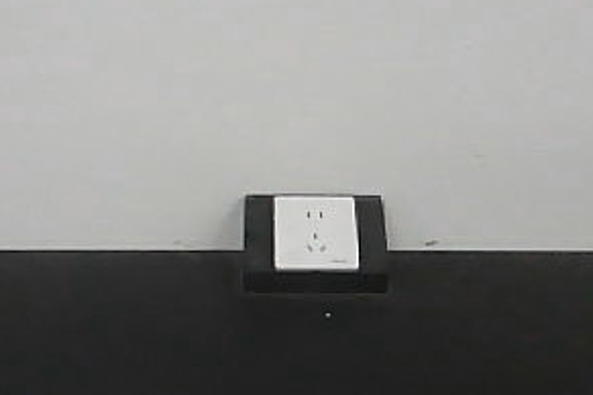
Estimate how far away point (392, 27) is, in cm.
99.0
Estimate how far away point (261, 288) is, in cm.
100.8
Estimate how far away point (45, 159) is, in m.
1.048
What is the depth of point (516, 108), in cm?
102.2
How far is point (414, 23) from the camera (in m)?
0.989
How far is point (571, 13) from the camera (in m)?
0.990
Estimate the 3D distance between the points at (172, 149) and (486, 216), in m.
0.341
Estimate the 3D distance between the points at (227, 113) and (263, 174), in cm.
7.9
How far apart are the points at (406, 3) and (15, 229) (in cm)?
47.1
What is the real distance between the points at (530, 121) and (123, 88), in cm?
41.6
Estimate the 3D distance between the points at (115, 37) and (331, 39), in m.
0.214
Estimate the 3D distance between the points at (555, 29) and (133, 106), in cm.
42.8
